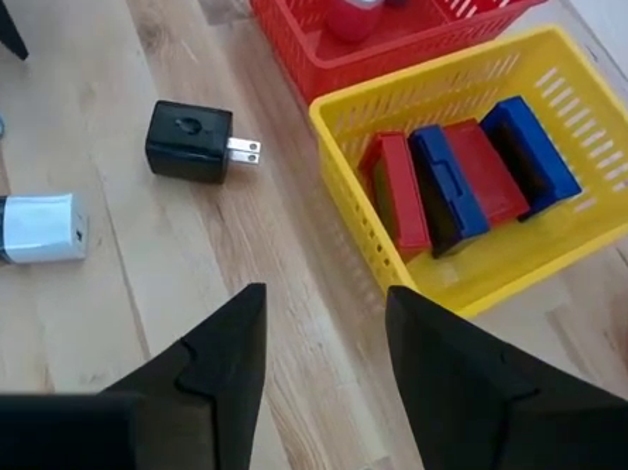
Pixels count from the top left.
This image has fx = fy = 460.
- Which word wrongly describes where the red-and-white plug is relative to the black charger, left or right?
- Left
- If the black charger shifted slightly left in the frame, would the horizontal distance between the black charger and the red-and-white plug shrink?
- No
- Hooking the yellow bin located at (624, 137) and towing it leftward across the picture would take it which way, away from the centre or toward the centre?
- Toward the centre
- Which half, bottom or top, does the yellow bin located at (624, 137) occupy after the frame is given a three-quarter turn anticlockwise?
- Bottom
- If you slide a card upward over the picture from the bottom, which of the red-and-white plug or the black charger disappears sooner?
- The black charger
